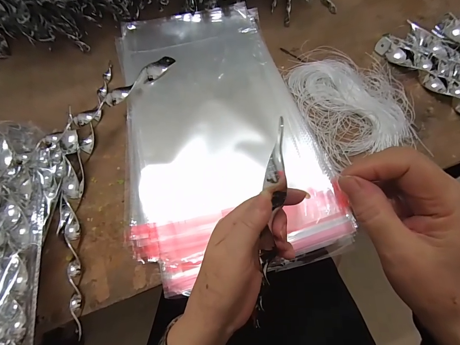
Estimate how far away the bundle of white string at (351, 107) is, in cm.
40.0
